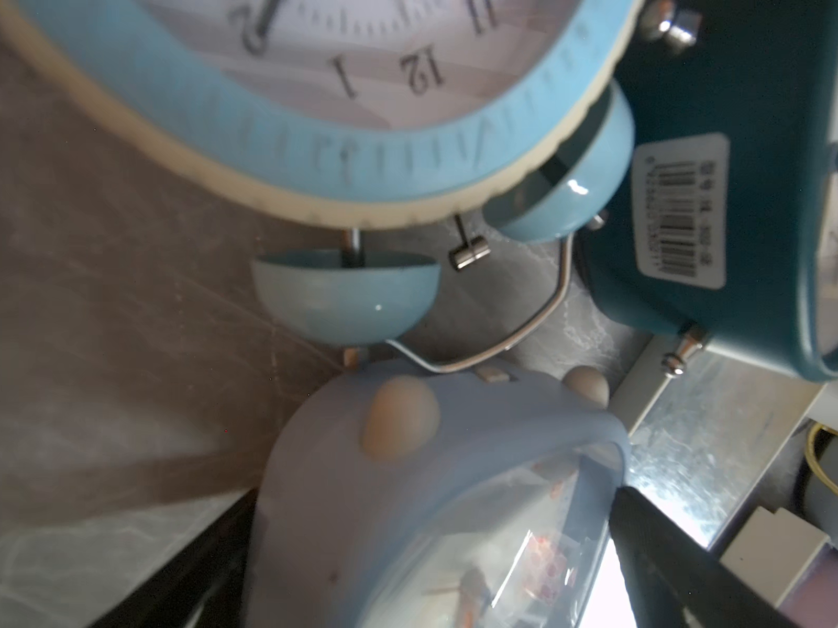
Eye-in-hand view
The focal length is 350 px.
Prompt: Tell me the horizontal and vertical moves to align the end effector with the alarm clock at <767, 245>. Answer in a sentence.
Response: For the TCP to aim directly at the alarm clock at <767, 245>, the required in-plane correction is 0.061 metres right and 0.068 metres up.

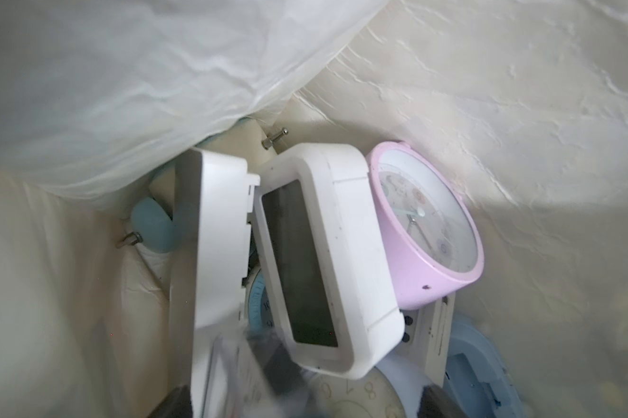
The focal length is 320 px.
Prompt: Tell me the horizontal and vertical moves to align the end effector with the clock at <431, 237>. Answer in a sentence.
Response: For the TCP to aim directly at the clock at <431, 237>, the required in-plane correction is 0.063 metres right and 0.007 metres up.

